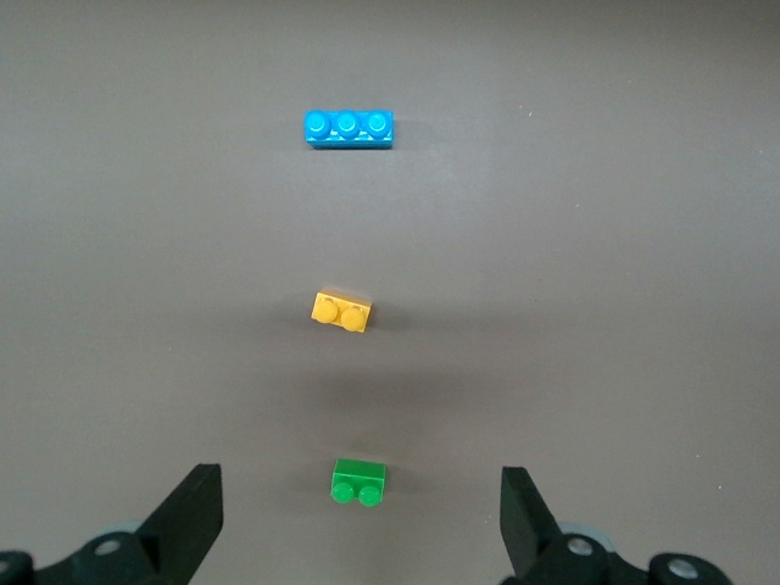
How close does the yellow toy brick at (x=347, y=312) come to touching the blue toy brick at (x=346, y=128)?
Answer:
0.16 m
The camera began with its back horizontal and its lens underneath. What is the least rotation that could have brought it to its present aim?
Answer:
8 deg
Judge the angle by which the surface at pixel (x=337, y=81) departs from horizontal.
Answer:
0 deg
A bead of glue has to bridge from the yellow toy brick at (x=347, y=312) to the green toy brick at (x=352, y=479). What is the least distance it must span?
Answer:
0.18 m
